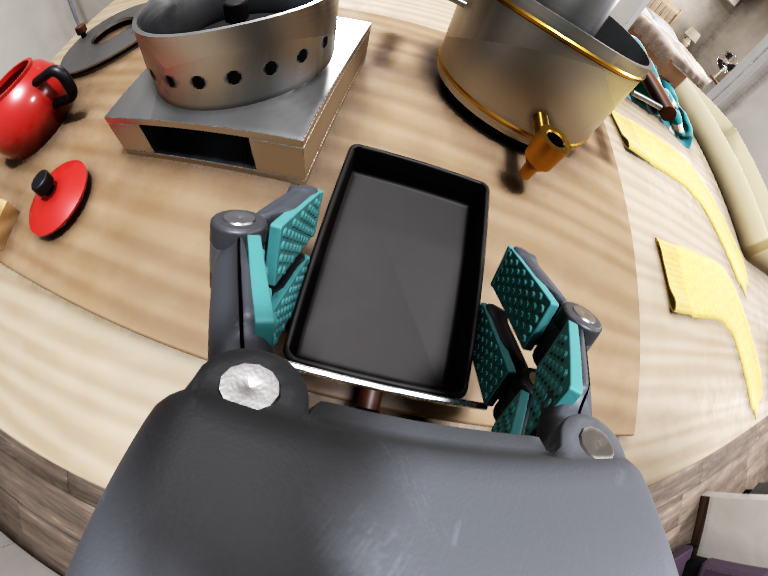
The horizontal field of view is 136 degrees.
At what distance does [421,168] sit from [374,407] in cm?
12.3

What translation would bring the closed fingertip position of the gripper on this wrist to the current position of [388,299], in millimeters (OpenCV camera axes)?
(-5, 8, 32)

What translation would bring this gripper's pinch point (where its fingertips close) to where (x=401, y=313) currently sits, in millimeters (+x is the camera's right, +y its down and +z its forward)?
(1, 15, 31)

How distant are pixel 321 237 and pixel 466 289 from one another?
76 mm

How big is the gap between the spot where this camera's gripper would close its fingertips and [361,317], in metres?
0.037

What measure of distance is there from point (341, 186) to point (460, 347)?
0.097 metres

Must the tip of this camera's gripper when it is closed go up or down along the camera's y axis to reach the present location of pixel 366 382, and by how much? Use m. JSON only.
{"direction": "down", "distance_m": 0.038}

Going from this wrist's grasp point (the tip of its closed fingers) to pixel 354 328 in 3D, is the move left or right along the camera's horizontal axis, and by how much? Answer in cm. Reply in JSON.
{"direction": "left", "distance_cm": 2.1}

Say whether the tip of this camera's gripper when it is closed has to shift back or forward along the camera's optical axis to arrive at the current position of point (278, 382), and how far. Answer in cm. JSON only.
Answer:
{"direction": "back", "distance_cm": 8.9}

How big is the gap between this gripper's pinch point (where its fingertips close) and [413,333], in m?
0.039

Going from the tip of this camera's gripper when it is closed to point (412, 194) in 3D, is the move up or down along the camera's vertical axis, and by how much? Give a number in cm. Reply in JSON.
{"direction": "up", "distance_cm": 5.2}

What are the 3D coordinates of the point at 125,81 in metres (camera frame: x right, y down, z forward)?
(-0.250, -0.200, 0.196)

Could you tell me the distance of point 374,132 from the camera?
21.2cm

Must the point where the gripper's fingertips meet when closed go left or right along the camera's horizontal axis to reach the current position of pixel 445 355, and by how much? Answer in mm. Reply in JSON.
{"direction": "right", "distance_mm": 24}

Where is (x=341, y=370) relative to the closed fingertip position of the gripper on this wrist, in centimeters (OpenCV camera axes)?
(-2.4, 3.5, -0.3)

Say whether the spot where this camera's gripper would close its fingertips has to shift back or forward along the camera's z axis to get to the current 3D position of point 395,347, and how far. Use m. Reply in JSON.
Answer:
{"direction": "forward", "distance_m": 0.026}

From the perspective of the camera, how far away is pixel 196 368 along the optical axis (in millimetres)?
155

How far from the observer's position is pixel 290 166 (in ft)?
0.564

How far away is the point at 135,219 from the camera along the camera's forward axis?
0.536 ft

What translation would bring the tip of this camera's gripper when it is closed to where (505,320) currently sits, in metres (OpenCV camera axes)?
(0.047, 0.016, 0.007)
